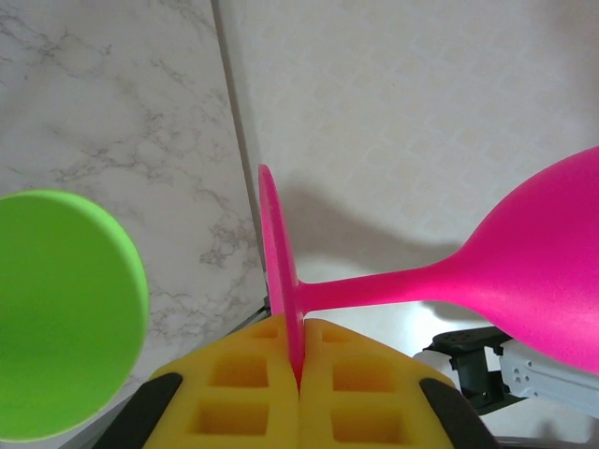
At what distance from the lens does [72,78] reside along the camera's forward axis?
344 millimetres

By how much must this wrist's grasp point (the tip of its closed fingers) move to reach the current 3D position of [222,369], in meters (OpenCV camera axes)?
(-0.015, -0.002, -0.026)

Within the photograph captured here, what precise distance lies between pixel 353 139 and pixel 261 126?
0.180 meters

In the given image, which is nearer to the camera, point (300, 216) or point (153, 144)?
point (153, 144)

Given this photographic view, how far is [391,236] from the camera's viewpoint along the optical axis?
642 millimetres

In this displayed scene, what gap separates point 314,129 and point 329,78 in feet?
0.305

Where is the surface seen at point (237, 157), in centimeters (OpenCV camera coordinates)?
(-10.6, -11.4, 64.0)

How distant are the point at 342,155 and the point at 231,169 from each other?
19.7 centimetres

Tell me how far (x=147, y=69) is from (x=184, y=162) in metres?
0.121

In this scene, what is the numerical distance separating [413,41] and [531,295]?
605 millimetres

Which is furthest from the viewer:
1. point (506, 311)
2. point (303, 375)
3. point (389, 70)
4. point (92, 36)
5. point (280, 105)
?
point (280, 105)

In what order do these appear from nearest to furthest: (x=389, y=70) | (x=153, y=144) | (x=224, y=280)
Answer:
(x=153, y=144)
(x=224, y=280)
(x=389, y=70)

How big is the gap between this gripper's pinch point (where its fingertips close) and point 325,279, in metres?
0.602

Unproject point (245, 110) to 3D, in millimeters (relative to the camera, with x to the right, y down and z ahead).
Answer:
(-102, -217, 708)

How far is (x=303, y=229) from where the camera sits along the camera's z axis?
69.3 cm

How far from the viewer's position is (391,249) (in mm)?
644

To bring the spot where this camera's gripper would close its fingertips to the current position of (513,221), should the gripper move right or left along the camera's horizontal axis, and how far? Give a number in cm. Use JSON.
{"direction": "right", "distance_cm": 6.2}

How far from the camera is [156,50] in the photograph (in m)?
0.473

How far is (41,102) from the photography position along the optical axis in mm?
310

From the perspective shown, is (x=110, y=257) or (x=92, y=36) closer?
(x=110, y=257)

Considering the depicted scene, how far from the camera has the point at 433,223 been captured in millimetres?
618

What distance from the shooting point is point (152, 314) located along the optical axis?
390mm

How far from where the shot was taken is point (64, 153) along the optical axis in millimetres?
323

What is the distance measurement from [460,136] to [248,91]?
0.391 meters

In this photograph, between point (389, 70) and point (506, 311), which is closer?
point (506, 311)

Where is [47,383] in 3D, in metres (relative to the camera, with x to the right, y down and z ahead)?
(-0.095, 0.061, 0.137)

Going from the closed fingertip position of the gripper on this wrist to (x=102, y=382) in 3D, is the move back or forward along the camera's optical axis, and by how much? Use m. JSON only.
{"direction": "forward", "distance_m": 0.048}
